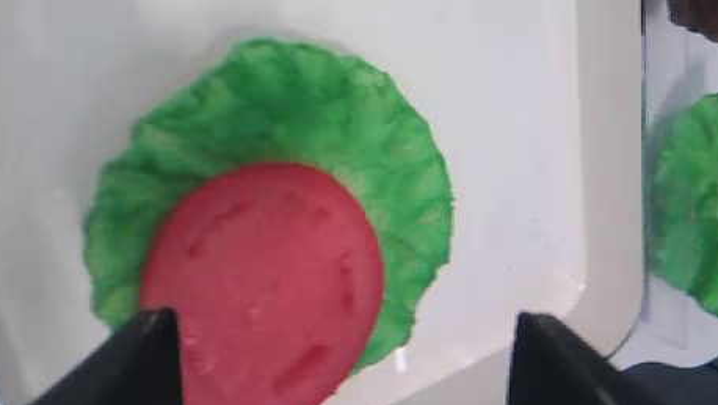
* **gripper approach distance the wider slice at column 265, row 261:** 4 in
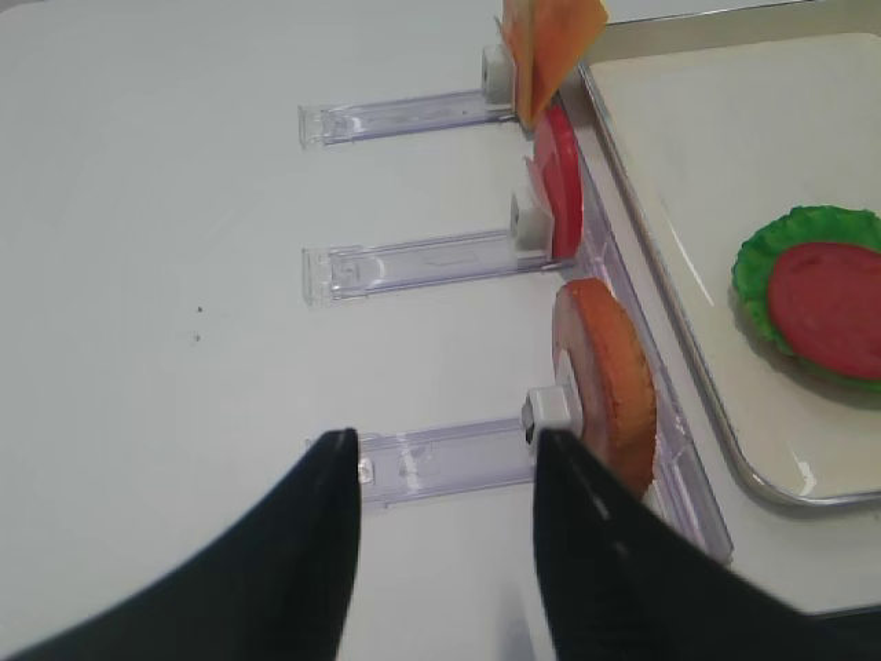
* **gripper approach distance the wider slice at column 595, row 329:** 5 in
